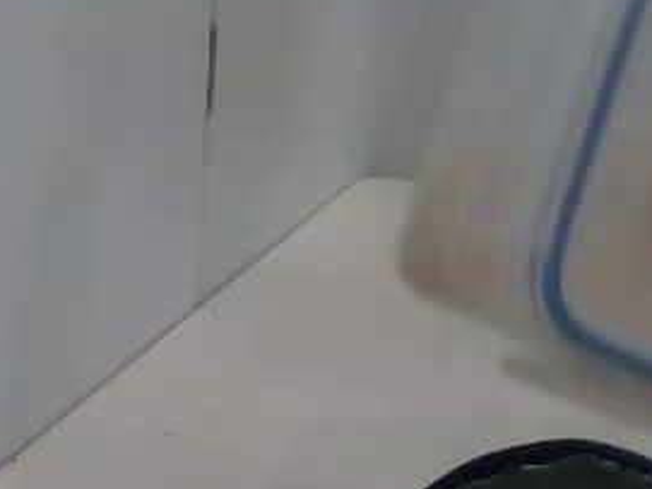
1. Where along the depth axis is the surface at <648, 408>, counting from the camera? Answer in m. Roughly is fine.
It's about 0.70 m away.
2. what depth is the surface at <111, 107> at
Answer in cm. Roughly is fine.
Depth: 59 cm.
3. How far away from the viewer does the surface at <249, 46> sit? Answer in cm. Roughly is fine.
Looks like 70 cm.
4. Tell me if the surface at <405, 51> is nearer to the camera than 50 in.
Yes
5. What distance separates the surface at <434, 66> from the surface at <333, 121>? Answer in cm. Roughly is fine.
Looks like 17 cm.
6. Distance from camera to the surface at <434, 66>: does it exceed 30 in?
Yes
